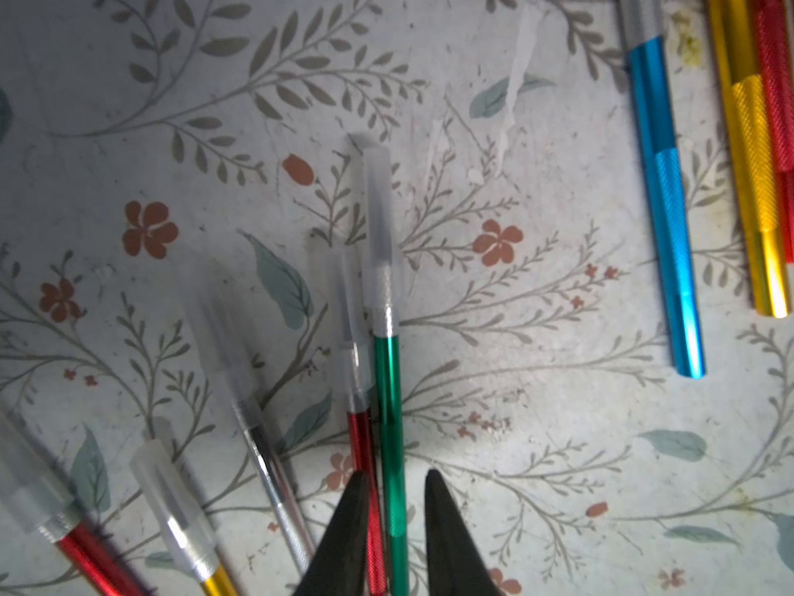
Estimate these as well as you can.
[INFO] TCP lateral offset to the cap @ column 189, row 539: Left by 0.07 metres.
